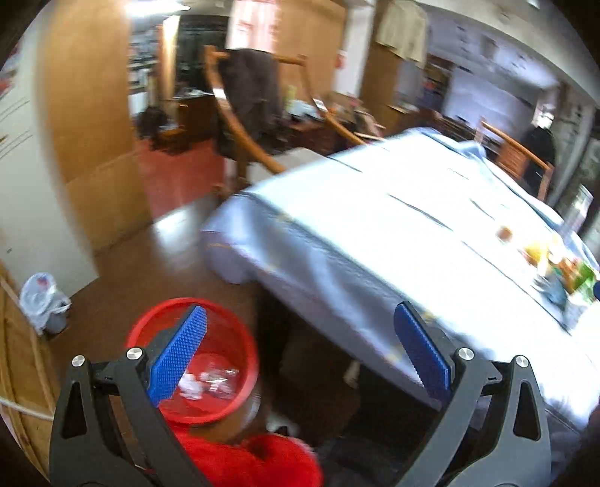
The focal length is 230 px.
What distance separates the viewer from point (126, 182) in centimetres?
111.7

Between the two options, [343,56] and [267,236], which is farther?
[343,56]

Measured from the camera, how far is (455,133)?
283.9 cm

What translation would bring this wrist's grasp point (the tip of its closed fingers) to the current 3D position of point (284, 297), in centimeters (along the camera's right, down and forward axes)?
(-1.9, 3.3, 13.7)

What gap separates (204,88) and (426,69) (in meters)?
4.57

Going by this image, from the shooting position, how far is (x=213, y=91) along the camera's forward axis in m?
0.59

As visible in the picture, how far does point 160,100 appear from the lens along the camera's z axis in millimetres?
2530

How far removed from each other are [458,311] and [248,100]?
84.0 cm

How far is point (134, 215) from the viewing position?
1.26 m

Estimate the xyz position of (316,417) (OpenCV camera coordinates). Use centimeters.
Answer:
(5.7, 64.6, 65.6)

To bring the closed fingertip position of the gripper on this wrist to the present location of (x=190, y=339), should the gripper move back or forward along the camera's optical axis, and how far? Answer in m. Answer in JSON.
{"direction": "back", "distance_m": 0.039}

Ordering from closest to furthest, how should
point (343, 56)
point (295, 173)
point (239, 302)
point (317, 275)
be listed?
point (317, 275), point (295, 173), point (239, 302), point (343, 56)

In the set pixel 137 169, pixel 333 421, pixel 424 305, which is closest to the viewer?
pixel 424 305

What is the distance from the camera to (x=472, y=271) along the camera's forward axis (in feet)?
0.70

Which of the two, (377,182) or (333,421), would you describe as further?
(333,421)

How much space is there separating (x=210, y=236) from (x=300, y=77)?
214.1 cm

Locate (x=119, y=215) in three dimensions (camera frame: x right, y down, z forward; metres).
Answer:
(-1.189, -0.158, 1.162)

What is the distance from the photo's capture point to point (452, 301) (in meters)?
0.17

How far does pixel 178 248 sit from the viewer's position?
3.961 feet

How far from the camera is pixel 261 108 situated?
754 mm

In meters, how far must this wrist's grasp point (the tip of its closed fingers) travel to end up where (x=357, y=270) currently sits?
0.08

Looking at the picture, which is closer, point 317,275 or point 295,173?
point 317,275

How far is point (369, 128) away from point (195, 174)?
5.574 ft

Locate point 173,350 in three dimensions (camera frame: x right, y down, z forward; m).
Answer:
(-0.051, 0.044, 0.074)

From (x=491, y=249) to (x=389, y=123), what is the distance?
2.28m

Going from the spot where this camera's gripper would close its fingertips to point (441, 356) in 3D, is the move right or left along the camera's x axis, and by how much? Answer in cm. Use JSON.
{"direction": "right", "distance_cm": 5.0}

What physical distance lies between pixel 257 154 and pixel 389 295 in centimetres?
57.2
